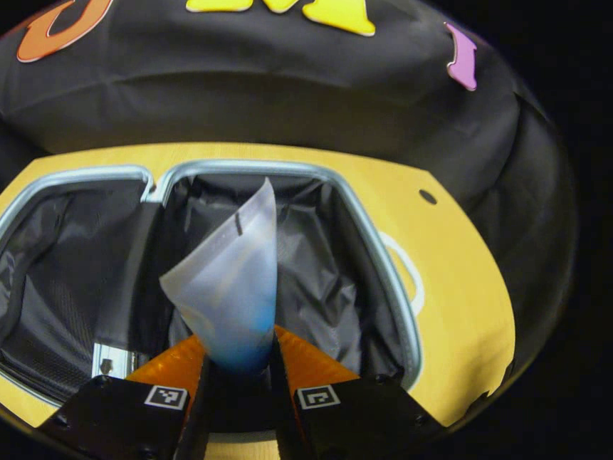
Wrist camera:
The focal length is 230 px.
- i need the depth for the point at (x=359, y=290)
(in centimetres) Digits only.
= 22.3
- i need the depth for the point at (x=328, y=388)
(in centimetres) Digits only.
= 6.5
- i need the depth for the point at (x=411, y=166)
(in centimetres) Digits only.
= 58.7
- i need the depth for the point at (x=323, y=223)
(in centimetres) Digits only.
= 29.3
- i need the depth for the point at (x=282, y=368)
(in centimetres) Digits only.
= 8.8
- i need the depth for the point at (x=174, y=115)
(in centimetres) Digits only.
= 31.7
